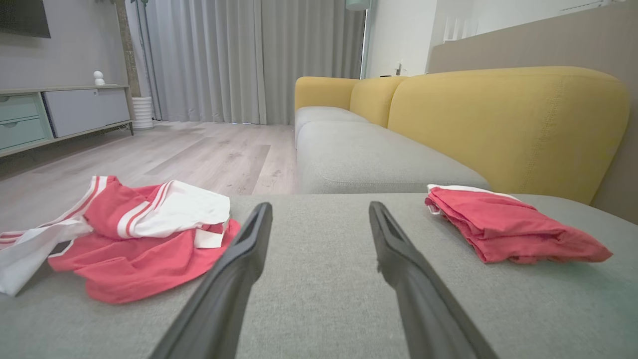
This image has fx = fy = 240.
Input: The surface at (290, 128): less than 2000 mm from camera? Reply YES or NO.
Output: NO
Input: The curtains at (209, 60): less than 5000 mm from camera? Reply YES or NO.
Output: YES
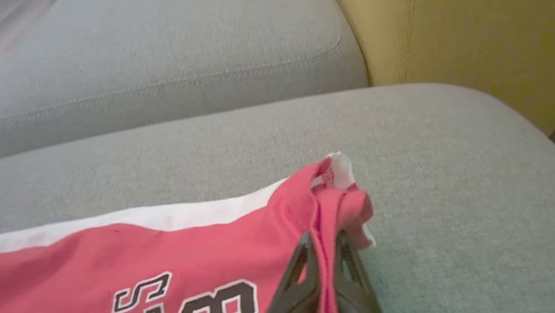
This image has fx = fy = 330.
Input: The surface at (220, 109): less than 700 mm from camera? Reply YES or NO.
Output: YES
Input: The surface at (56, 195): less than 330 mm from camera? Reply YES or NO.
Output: YES
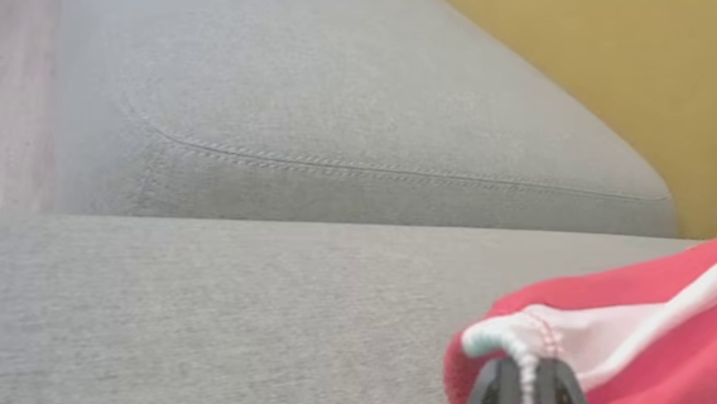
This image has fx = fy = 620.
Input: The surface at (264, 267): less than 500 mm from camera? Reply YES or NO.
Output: YES
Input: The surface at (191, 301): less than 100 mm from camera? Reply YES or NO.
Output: NO
